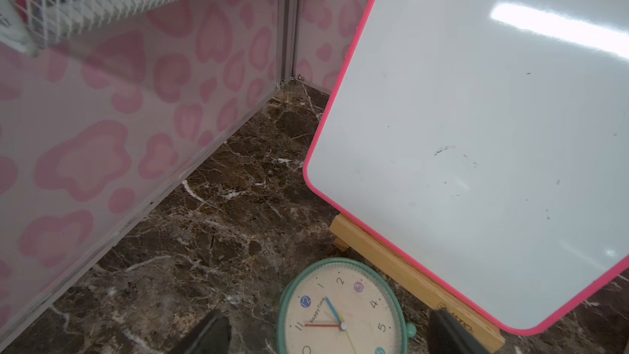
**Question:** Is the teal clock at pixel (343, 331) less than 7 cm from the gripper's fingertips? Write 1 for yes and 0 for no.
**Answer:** 0

